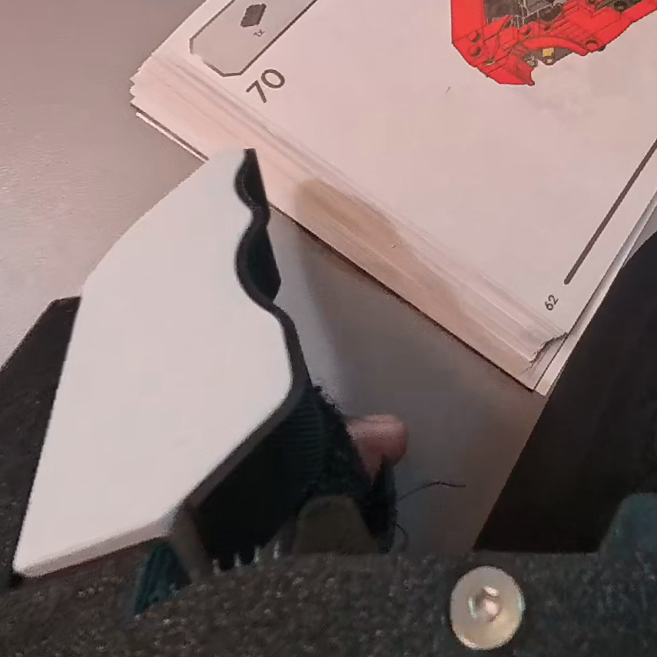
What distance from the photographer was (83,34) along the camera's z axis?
0.17 metres

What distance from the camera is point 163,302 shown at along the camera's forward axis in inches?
3.74

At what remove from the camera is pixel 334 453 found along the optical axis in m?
0.15

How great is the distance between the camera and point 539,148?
0.15 m

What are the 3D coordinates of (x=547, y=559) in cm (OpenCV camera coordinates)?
(1.9, 1.9, 5.6)

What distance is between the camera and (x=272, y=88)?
16.2 centimetres

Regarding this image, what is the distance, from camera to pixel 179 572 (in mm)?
74

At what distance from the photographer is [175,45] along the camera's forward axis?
0.549 feet

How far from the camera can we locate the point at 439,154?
0.15 meters

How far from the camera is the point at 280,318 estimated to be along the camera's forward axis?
0.09 metres
